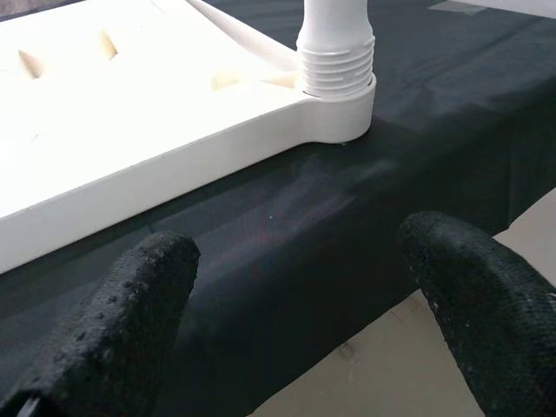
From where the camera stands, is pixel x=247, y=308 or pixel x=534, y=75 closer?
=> pixel x=247, y=308
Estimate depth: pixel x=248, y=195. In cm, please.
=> 23.9
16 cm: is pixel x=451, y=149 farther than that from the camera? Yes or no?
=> Yes
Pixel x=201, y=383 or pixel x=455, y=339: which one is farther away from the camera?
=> pixel x=201, y=383
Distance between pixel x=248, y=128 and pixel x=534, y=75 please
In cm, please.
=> 24.5
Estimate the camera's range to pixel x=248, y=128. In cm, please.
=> 22.9
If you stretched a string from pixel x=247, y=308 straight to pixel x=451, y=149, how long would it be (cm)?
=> 17.7
